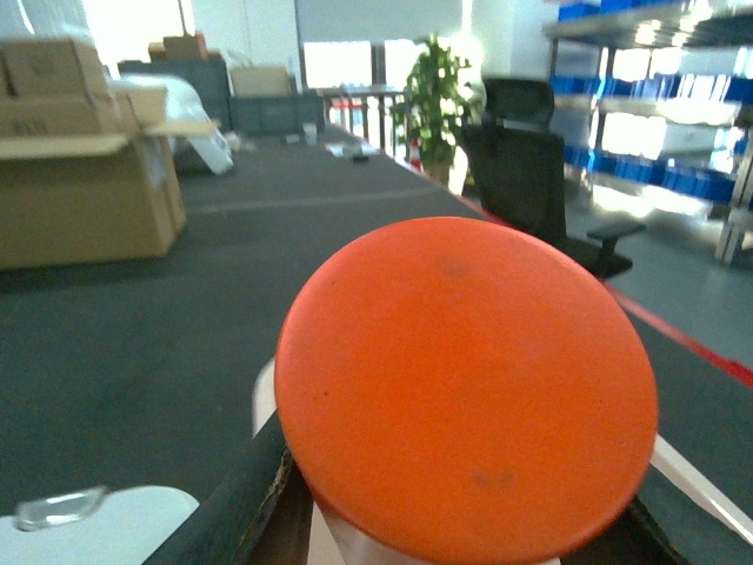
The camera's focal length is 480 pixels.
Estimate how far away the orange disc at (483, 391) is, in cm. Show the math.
Actual span ≈ 5.1 cm
Edges: (275, 391), (654, 391)
Span in pixels = 654 − 275 = 379 px
Distance = focal length × actual span / span in pixels = 480 × 5.1 / 379 = 6.5 cm
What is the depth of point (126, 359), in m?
0.640
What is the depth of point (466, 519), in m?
0.057
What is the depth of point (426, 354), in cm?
6.2
